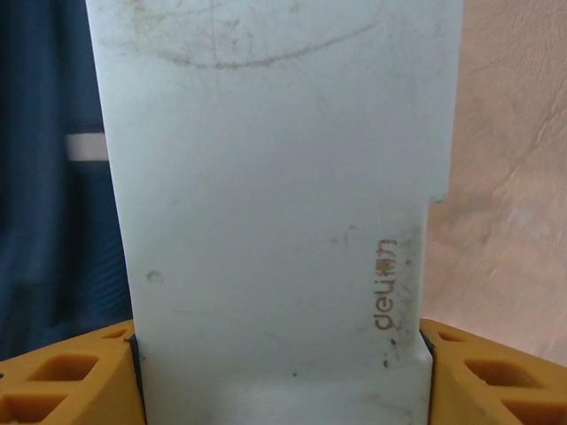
Prompt: Which is nearer to us in this shot, pixel (291, 223) or pixel (28, 315)?
Response: pixel (291, 223)

Prompt: What's the camera's distance to pixel (559, 175)?
Response: 5.2 in

Prompt: Give me the depth of pixel (474, 373).
Response: 2.6 in

Prompt: What's farther from the viewpoint: pixel (97, 385) or pixel (484, 150)?
Response: pixel (484, 150)

